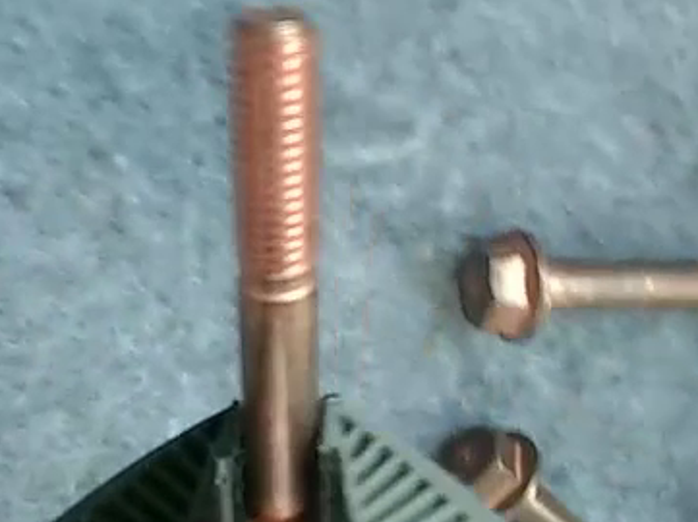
real distance the long copper-coloured threaded bolt near [273, 231] to pixel [656, 138] (cm):
10.0
farther one between pixel [101, 376] and pixel [304, 312]:
pixel [101, 376]
pixel [642, 80]-the long copper-coloured threaded bolt near [273, 231] closer to camera:
long copper-coloured threaded bolt near [273, 231]
pixel [329, 422] z-depth (cm):
11.8
more distant: pixel [176, 18] or pixel [656, 138]:
pixel [656, 138]
spatial distance pixel [101, 376] to pixel [304, 312] (cm):
6.7
viewer distance to pixel [565, 476] (cm):
19.3
